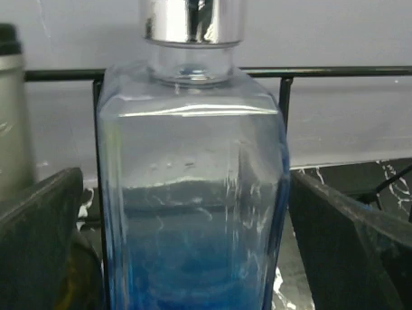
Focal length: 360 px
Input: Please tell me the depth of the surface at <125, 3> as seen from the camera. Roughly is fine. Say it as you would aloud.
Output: seventeen centimetres
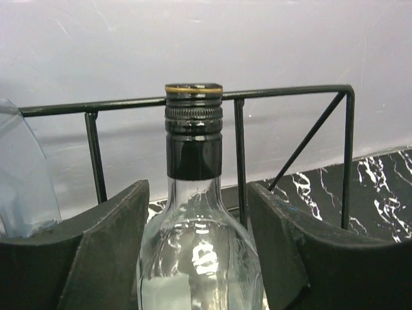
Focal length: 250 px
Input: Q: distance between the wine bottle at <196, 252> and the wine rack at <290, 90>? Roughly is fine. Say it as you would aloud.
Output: eleven centimetres
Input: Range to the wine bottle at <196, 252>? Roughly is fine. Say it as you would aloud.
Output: eleven centimetres
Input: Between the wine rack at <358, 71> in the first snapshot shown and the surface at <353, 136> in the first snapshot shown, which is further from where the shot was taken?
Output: the surface at <353, 136> in the first snapshot shown
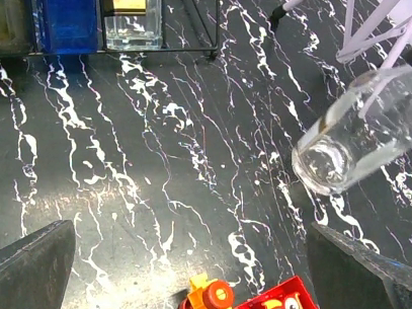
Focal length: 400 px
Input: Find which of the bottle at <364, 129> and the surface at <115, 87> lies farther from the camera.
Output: the surface at <115, 87>
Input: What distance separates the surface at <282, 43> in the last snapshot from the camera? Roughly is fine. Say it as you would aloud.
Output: sixty-eight centimetres
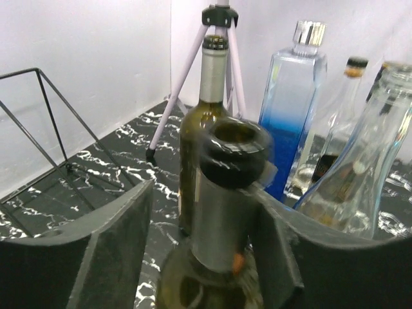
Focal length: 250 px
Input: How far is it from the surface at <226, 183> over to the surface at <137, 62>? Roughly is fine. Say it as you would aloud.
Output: sixty-nine centimetres
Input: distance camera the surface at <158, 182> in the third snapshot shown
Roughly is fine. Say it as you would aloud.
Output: forty-six centimetres
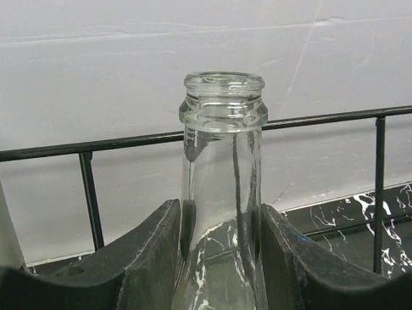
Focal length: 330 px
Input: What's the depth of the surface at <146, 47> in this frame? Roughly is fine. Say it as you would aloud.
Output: eighteen centimetres
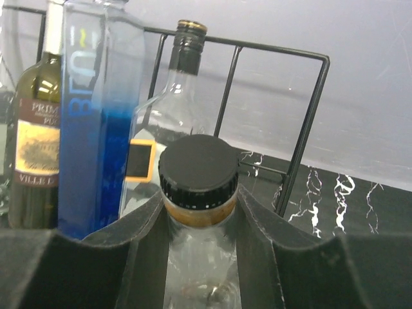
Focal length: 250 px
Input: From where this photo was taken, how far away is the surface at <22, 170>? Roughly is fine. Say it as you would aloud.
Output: twenty-nine centimetres
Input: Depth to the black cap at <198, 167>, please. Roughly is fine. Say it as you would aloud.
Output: ten centimetres
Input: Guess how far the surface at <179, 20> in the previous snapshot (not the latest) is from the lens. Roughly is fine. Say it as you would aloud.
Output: seventeen centimetres
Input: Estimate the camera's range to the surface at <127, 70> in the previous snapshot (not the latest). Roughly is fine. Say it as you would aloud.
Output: nineteen centimetres
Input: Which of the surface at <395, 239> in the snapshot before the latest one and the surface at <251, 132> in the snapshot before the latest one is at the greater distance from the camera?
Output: the surface at <395, 239> in the snapshot before the latest one
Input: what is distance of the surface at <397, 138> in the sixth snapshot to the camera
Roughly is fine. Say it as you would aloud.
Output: thirty-two centimetres
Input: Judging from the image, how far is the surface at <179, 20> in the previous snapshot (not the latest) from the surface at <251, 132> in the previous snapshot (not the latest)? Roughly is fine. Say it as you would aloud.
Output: nine centimetres
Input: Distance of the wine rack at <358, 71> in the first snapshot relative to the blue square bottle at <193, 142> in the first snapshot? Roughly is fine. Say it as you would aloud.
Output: eleven centimetres
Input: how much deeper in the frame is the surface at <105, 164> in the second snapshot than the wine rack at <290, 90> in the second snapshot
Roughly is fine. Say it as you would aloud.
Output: ten centimetres
